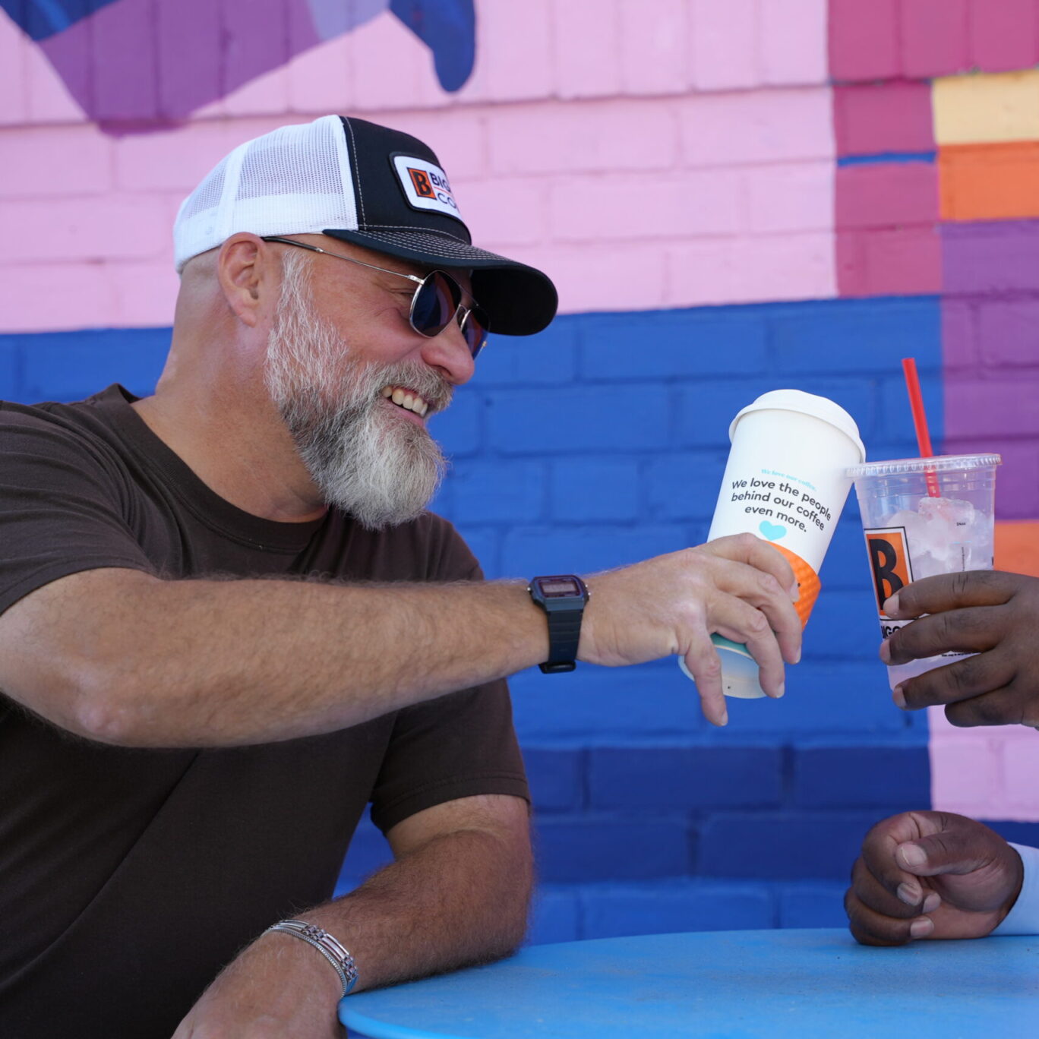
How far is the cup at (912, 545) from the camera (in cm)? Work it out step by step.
Endpoints: (921, 457), (919, 674)
Physical size ≈ 14.1 cm
Apparent size = √((921 − 919)² + (674 − 457)²) = 217 px
Focal length ≈ 2590 px
Distance = focal length × physical size ÷ apparent size = 2590 × 14.1 ÷ 217 = 168.3 cm
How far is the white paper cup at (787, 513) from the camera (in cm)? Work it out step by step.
Endpoints: (827, 398), (725, 692)
Physical size ≈ 20.5 cm
Apparent size = √((827 − 725)² + (692 − 398)²) = 311 px
Distance = focal length × physical size ÷ apparent size = 2590 × 20.5 ÷ 311 = 170.7 cm
